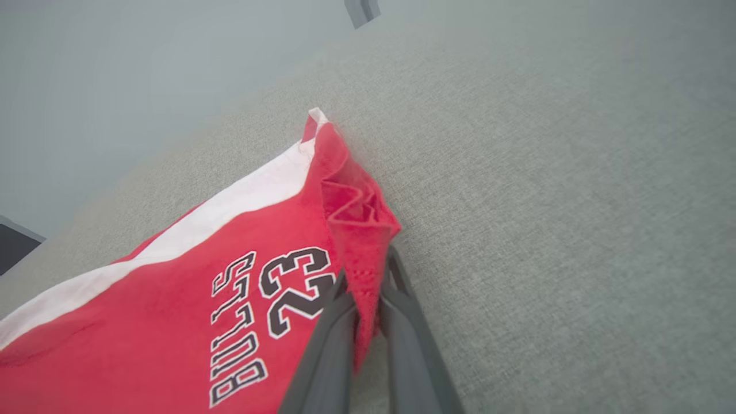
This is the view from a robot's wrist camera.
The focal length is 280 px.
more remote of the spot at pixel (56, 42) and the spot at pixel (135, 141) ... spot at pixel (135, 141)
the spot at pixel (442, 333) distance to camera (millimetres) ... 103
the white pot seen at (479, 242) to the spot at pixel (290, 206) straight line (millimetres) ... Not in view
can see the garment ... Yes
